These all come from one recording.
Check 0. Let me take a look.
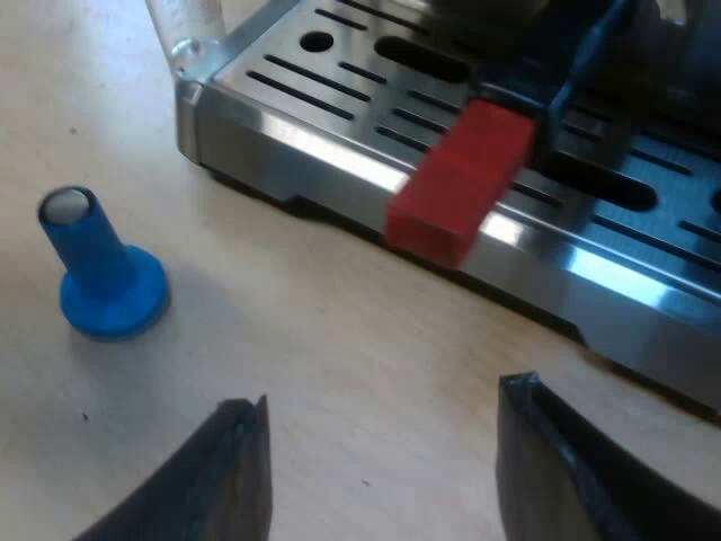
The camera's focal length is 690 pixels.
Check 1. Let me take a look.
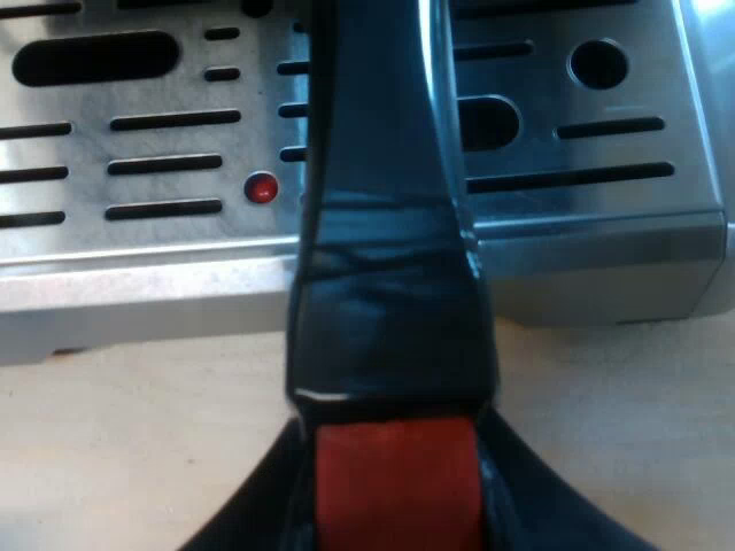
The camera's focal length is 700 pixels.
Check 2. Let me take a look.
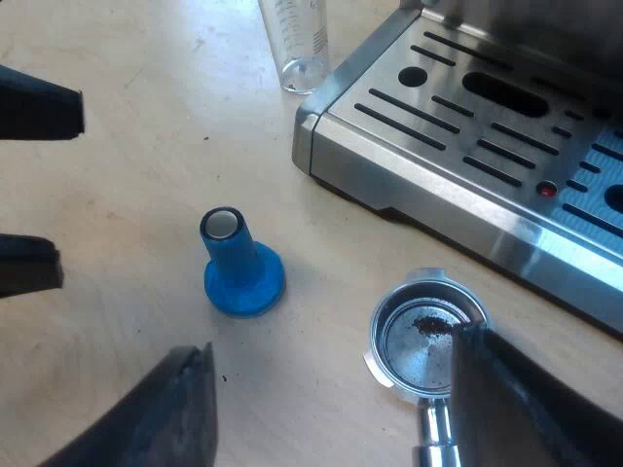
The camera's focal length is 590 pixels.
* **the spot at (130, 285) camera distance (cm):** 39.1
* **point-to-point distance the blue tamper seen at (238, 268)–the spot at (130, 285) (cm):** 9.2
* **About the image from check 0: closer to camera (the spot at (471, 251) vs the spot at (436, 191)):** spot at (436, 191)
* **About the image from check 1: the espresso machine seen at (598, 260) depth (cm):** 21.4
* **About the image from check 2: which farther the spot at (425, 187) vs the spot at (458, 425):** spot at (425, 187)
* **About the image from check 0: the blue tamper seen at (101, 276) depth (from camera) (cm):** 31.6
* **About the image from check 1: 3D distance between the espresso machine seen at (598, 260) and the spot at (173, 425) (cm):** 15.9
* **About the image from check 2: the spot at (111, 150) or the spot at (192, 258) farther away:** spot at (111, 150)
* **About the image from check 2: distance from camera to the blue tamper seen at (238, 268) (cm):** 34.3
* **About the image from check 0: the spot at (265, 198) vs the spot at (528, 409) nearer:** spot at (528, 409)
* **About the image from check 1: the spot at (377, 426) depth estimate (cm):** 8.8
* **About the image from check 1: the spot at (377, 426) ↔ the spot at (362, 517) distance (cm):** 1.1
